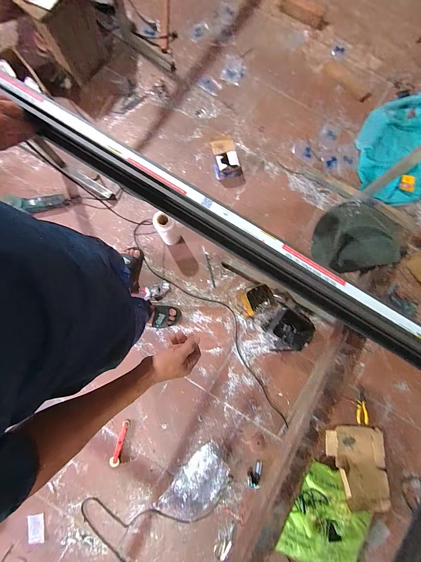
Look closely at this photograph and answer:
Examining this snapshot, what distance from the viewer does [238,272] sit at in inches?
51.73

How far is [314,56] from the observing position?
150.6 centimetres

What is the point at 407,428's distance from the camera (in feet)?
4.12

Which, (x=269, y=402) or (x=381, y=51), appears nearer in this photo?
(x=269, y=402)

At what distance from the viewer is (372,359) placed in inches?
49.35

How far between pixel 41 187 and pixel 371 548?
2.33 m

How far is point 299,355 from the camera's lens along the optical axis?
1.29 meters

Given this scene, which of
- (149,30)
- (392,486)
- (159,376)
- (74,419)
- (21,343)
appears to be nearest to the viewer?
(21,343)

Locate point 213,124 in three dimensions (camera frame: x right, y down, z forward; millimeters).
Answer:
(18, -872, 1421)

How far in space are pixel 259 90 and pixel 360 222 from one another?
137.7 centimetres

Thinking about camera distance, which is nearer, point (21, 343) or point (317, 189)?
point (21, 343)

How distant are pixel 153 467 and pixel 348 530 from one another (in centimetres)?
89.8

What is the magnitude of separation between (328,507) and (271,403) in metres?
0.47

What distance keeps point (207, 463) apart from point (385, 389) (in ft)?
2.96

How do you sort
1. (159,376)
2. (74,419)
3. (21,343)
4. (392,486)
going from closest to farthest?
(21,343)
(74,419)
(159,376)
(392,486)

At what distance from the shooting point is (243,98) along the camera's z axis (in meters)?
1.46

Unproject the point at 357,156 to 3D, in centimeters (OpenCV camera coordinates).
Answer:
(81.2, -68.9, 140.9)

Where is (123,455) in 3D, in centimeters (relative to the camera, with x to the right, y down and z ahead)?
(-41.9, 84.2, 123.3)

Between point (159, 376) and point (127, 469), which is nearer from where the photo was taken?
point (159, 376)

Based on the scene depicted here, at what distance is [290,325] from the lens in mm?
1280

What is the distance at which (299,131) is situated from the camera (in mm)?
1428

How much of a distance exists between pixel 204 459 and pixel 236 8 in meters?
2.47

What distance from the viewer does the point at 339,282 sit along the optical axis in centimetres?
42.4
